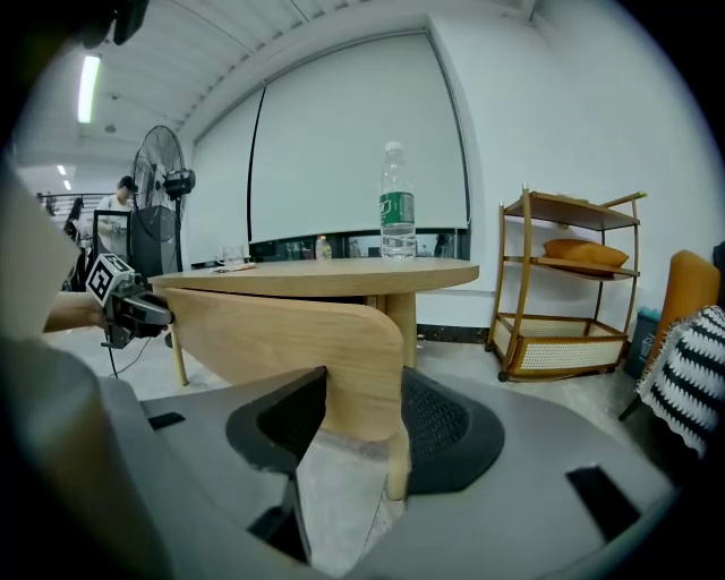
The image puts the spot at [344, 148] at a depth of 100.2cm.
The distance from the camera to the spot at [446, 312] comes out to 82.9cm.
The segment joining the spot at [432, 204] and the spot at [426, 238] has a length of 21.2cm.
